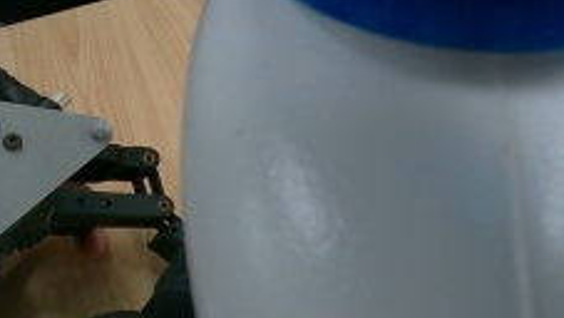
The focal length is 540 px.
Question: What's farther from the viewpoint: point 11,172 or point 162,152?
Answer: Point 162,152.

Question: Estimate how far from the lens point 354,259 is. No need to be exact.
Answer: 6 cm.

Question: please estimate depth for point 421,272
No need to be exact.
Answer: 6 cm.

